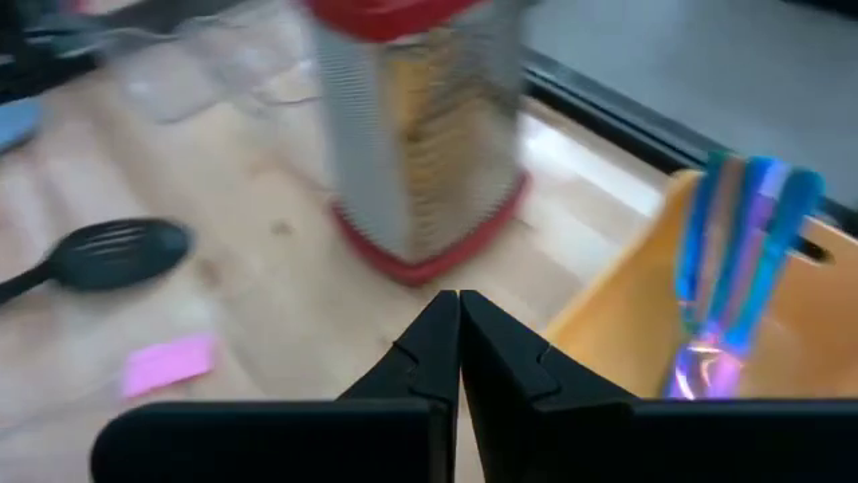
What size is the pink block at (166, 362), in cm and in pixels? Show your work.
True span: about 6.1 cm
Edge pixels: (123, 377), (212, 348)
Span in pixels = sqrt((212 - 123)^2 + (377 - 348)^2) = 94 px
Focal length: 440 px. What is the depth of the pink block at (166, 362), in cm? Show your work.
Distance from the camera = focal length * true span / span in pixels = 440 * 6.1 / 94 = 28.6 cm
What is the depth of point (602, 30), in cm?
195.5
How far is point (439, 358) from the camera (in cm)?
7.0
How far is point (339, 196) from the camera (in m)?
0.332
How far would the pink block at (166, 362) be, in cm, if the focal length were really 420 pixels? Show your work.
Distance from the camera = focal length * true span / span in pixels = 420 * 6.1 / 94 = 27.3 cm
